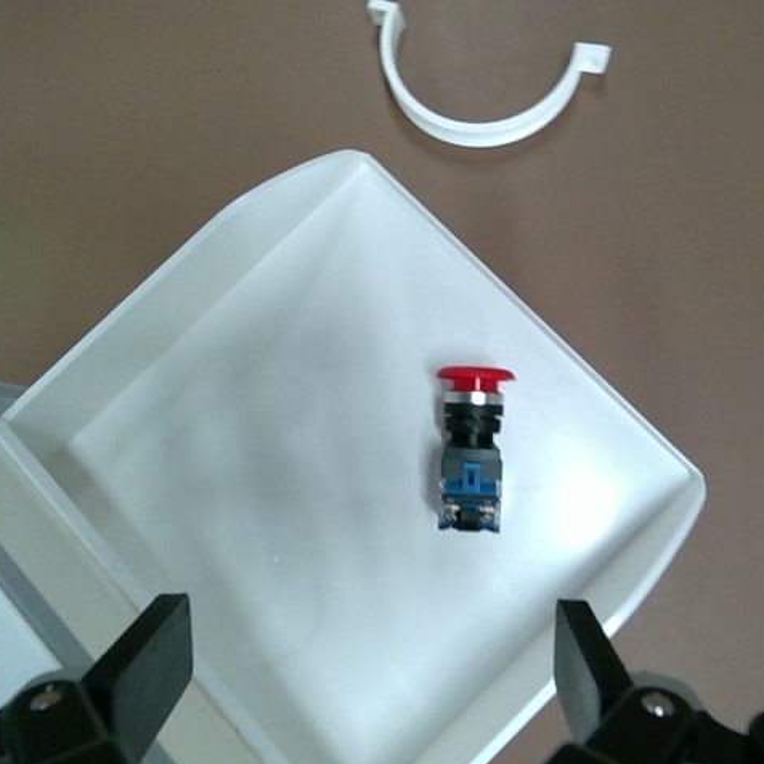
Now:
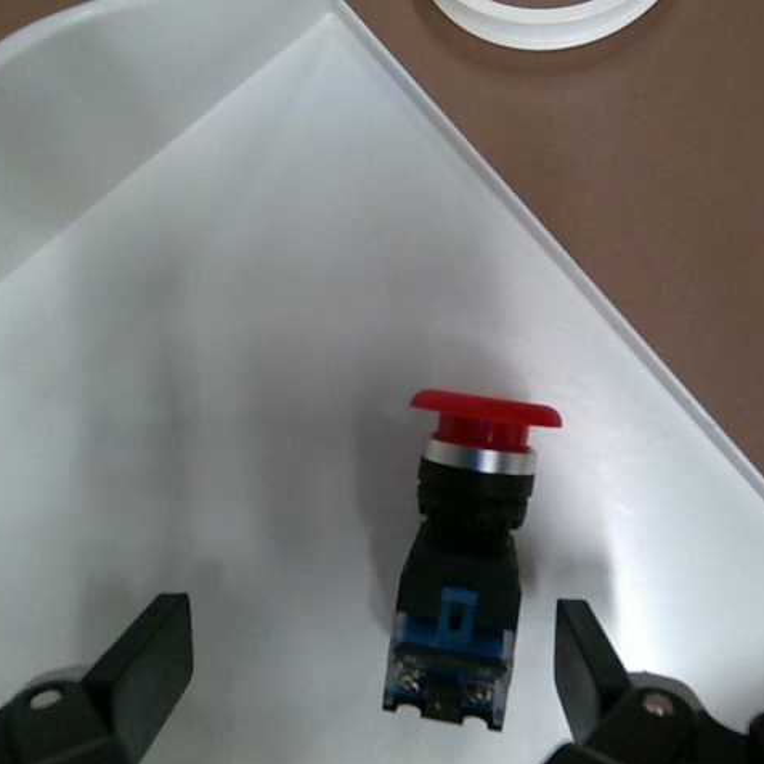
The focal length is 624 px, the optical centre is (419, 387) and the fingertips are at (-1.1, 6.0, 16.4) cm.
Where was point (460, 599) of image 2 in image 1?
[472, 468]
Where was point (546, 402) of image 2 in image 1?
[506, 368]
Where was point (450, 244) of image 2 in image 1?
[444, 290]
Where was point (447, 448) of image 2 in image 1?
[456, 394]
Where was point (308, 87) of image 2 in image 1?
[355, 208]
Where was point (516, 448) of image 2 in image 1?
[493, 391]
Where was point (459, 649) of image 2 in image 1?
[475, 493]
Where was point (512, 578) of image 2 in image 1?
[497, 456]
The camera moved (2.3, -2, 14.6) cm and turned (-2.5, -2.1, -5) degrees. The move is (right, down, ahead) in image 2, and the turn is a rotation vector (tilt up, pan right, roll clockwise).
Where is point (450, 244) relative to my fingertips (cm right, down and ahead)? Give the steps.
In image 1: (444, 290)
Lens distortion: small
With the camera's turn undone = (444, 290) rotated by (2.5, 2.1, 5) degrees = (477, 265)
Disparity in x = 477 - 450 = 27 px
Pixels from centre = 477 - 419 = 58 px
Depth = (focal length × move right - pixels from centre × move ahead) / disparity = (624 × 2.3 - 58 × 14.6) / 27 = (1435.2 - 846.8) / 27 = 588.4 / 27 = 21.8 cm
Right of the camera = (x - centre x) × depth / focal length = (450 - 419) × 21.8 / 624 = 1.1 cm
Down from the camera = (y - centre y) × depth / focal length = (244 - 387) × 21.8 / 624 = -5.0 cm
Offset = (right, down, depth) - fingertips = (1.1, -5.0, 21.8) - (-1.1, 6.0, 16.4) = (2.2, -11.0, 5.4) cm
If I closed now, would that point be between the fingertips? no
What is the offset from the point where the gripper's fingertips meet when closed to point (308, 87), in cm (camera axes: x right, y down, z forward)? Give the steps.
In image 1: (355, 208)
Lens distortion: small
With the camera's turn undone = (355, 208) rotated by (2.5, 2.1, 5) degrees = (394, 175)
Disparity in y = 175 - 87 = 88 px
Pixels from centre = 175 - 387 = -212 px
Depth = (focal length × move down - pixels from centre × move ahead) / disparity = (624 × (-2) - (-212) × 14.6) / 88 = (-1248 - (-3095.2)) / 88 = 1847.2 / 88 = 21.0 cm
Right of the camera = (x - centre x) × depth / focal length = (308 - 419) × 21.0 / 624 = -3.7 cm
Down from the camera = (y - centre y) × depth / focal length = (87 - 387) × 21.0 / 624 = -10.1 cm
Offset = (right, down, depth) - fingertips = (-3.7, -10.1, 21.0) - (-1.1, 6.0, 16.4) = (-2.6, -16.1, 4.6) cm
If I closed now, would that point be between the fingertips? no
